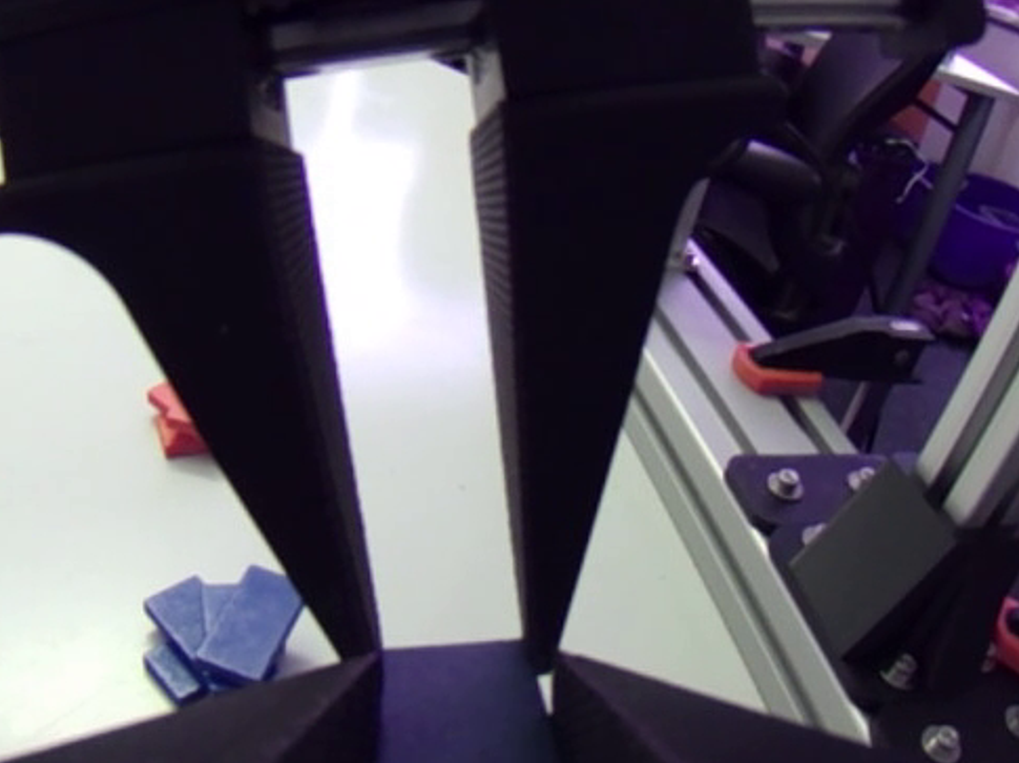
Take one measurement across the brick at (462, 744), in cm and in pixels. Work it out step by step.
Actual span: about 2.0 cm
Endpoints: (379, 751), (553, 738)
Span in the image = sqrt((553 - 379)^2 + (751 - 738)^2) = 174 px
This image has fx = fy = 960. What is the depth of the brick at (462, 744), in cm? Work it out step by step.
Depth = focal length * actual span / span in the image = 960 * 2.0 / 174 = 11.0 cm
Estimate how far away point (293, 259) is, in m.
0.106
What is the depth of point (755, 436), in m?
0.383
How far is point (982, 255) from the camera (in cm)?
261.0
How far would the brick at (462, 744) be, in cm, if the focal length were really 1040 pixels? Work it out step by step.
Depth = focal length * actual span / span in the image = 1040 * 2.0 / 174 = 12.0 cm
